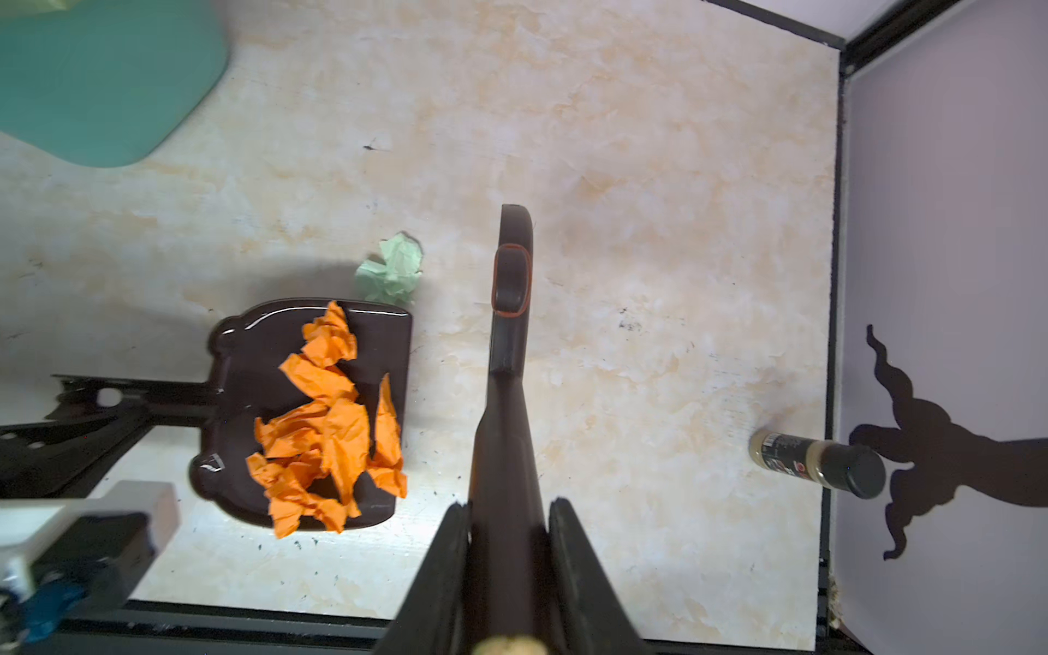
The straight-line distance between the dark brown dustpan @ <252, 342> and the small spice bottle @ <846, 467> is 496 millimetres.
